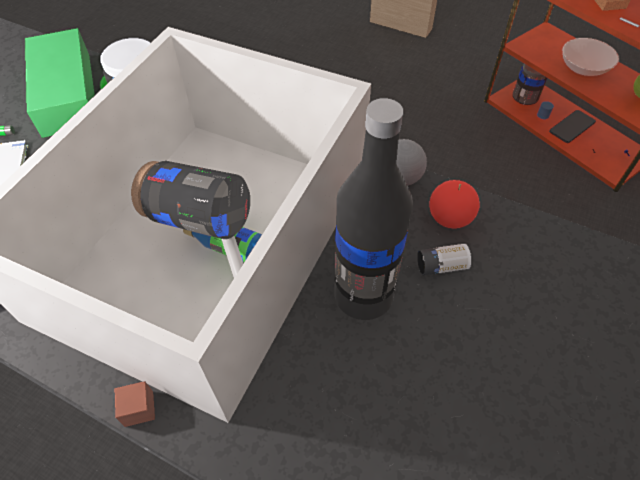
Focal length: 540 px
Operator: Tell me how far into the scene the box seen at (57, 79) sits, measured from the camera. Answer in millimeters.
Robot: It's 856 millimeters away.
Operator: What's the distance from my viewpoint to the battery seen at (444, 259)? Answer in millimeters.
Robot: It's 677 millimeters away.
Operator: Does point (283, 257) fall at a range of less than 1000 millimeters from the camera?
Robot: yes
Operator: What's the camera depth reading for point (42, 85)? Answer in millimeters.
Robot: Maybe 848 millimeters.
